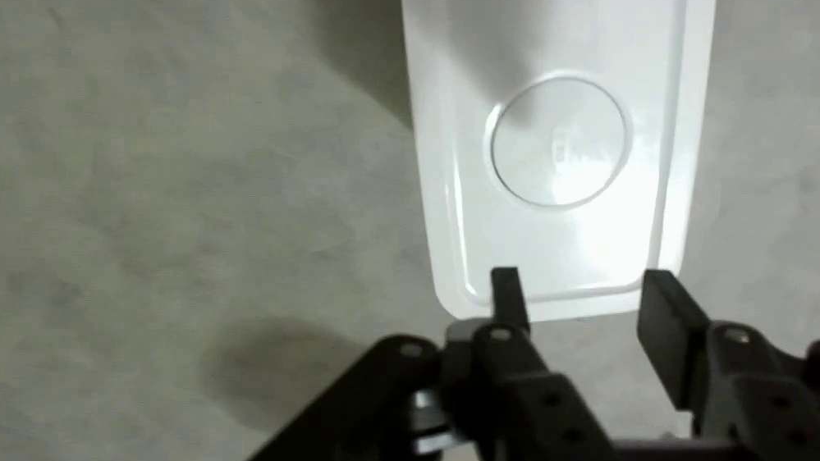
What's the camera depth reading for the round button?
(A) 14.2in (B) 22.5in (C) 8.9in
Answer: C
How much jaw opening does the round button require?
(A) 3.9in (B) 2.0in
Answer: B
